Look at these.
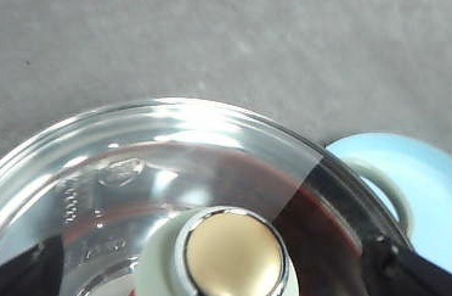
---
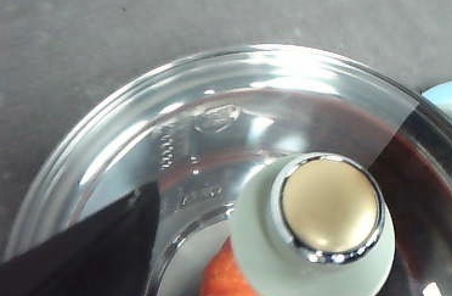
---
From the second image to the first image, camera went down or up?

up

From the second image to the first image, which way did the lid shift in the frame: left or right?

left

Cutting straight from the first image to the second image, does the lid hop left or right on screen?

right

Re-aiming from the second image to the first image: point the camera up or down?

up

